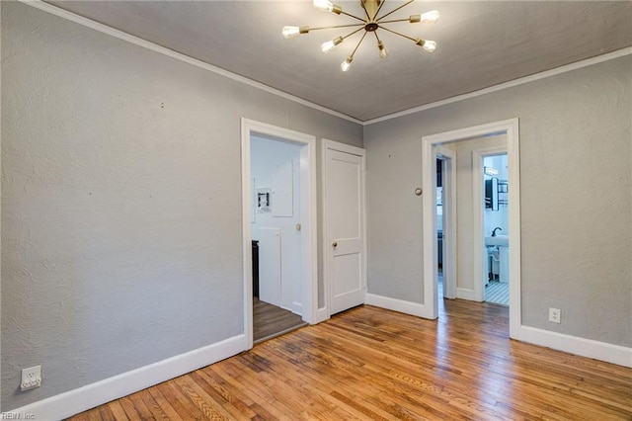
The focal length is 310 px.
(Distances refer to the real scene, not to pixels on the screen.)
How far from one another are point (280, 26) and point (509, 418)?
288 cm

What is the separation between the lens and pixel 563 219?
2.71 metres

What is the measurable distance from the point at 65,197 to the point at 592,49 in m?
3.98

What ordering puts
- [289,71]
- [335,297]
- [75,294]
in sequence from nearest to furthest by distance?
[75,294], [289,71], [335,297]

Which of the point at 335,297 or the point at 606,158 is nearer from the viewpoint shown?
the point at 606,158

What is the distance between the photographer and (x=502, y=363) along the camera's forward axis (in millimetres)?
2502

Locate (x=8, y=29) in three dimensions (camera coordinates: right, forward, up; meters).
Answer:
(-1.75, 1.73, 1.03)

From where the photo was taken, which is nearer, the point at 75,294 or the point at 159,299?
the point at 75,294

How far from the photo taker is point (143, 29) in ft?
6.90

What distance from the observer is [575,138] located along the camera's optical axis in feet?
8.71

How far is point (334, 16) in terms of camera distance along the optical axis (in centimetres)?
198

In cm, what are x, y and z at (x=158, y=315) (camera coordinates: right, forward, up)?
(-118, 228, -79)

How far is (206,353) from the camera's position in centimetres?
253

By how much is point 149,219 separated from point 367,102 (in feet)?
8.38

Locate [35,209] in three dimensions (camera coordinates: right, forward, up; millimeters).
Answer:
(-1669, 1812, 9)

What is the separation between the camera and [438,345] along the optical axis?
113 inches

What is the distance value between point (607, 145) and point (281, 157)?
3181 millimetres

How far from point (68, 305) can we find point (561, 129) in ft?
13.3

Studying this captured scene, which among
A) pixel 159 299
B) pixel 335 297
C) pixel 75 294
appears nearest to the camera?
pixel 75 294

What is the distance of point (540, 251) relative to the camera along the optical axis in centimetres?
283

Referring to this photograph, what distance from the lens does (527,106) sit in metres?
2.90

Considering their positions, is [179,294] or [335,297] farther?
[335,297]

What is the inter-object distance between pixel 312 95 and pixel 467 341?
2939 millimetres
